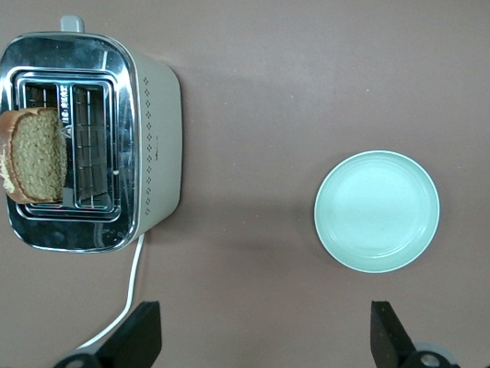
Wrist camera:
Would the centre of the photo get closer to the toaster if the toaster were nudged slightly leftward? no
If the gripper sweeps from the far right of the camera view to the far left, does it pass the toaster before or after passing its current position? after
